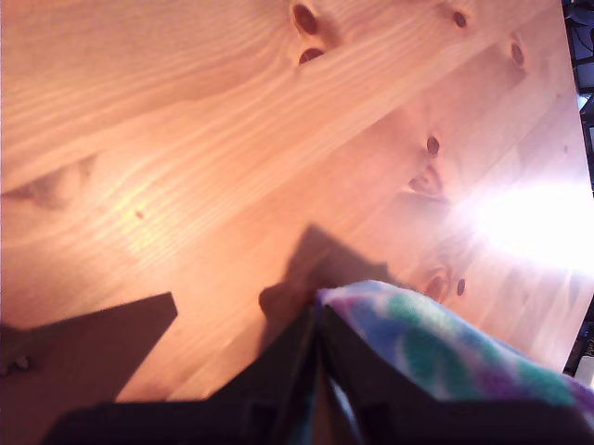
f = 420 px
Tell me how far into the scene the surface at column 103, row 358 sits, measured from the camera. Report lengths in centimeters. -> 14.9 cm
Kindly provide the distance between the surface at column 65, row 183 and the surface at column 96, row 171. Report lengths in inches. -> 0.4 in
